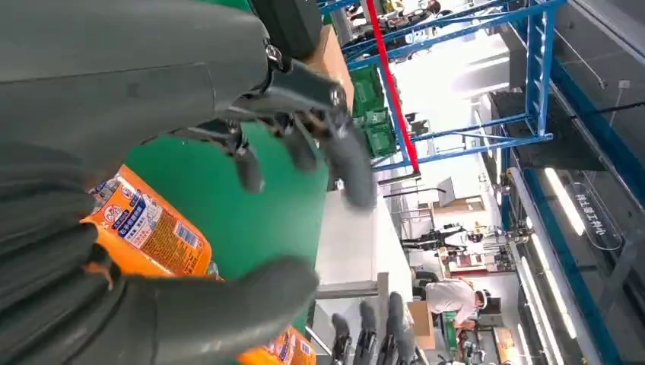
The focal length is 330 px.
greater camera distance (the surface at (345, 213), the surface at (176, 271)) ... The surface at (345, 213).
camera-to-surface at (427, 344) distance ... 1.7 metres.
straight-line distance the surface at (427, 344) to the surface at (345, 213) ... 0.8 metres.
